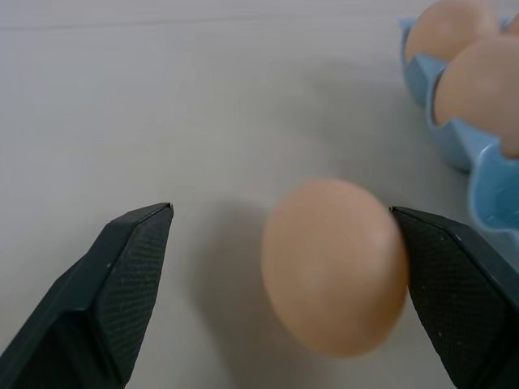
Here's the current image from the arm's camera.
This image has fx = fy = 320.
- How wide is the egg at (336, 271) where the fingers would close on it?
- 3.9 cm
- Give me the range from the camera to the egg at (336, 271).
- 7.7 cm
